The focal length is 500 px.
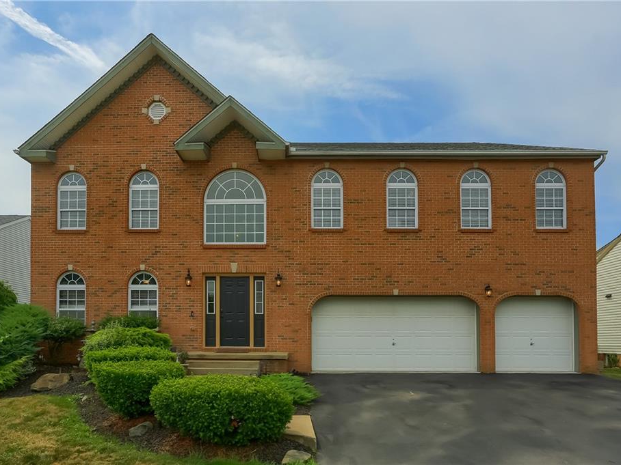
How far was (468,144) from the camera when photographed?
17.8 metres

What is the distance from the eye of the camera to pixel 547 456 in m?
8.18

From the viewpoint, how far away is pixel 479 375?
1433cm

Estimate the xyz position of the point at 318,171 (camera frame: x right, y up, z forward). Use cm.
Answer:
(23, 182, 1501)

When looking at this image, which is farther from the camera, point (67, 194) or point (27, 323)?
point (67, 194)

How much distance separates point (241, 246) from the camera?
14.8m

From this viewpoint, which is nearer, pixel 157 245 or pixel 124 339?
pixel 124 339

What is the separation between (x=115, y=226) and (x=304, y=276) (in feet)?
19.1

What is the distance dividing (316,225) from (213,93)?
4.97 metres

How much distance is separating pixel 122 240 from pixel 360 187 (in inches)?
286

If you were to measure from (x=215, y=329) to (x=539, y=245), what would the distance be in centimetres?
985

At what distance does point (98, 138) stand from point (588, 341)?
15.8 meters

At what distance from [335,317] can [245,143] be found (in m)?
5.85

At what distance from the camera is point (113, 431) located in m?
8.60

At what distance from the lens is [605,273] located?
992 inches

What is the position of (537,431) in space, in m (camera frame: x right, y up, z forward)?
(4.21, -3.70, 9.31)

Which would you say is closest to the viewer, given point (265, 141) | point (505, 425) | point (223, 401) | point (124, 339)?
point (223, 401)

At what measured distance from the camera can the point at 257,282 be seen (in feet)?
48.7

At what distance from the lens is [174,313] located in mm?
14672

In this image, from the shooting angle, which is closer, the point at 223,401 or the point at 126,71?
the point at 223,401

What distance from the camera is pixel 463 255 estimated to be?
1481cm

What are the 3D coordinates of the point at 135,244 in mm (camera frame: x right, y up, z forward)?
(-5189, -345, 14930)

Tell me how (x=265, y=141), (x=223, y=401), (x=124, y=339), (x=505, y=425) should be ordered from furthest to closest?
1. (x=265, y=141)
2. (x=124, y=339)
3. (x=505, y=425)
4. (x=223, y=401)
